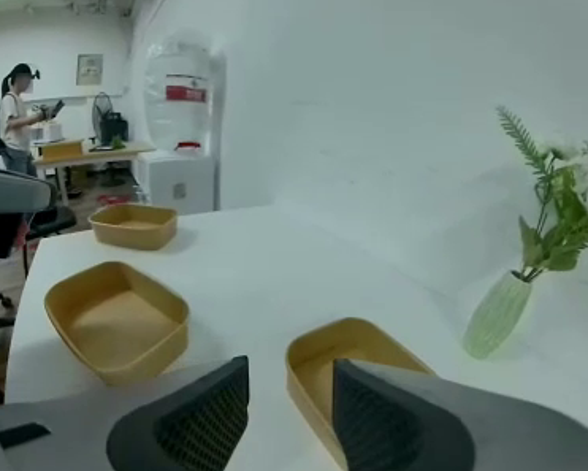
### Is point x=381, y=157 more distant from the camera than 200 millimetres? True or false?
True.

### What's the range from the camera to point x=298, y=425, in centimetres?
18.1 centimetres.

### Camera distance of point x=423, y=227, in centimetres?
41.2 centimetres.

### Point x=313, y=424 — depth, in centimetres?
17.5 centimetres.

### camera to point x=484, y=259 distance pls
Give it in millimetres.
337 millimetres.

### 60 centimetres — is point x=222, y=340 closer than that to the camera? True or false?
True.

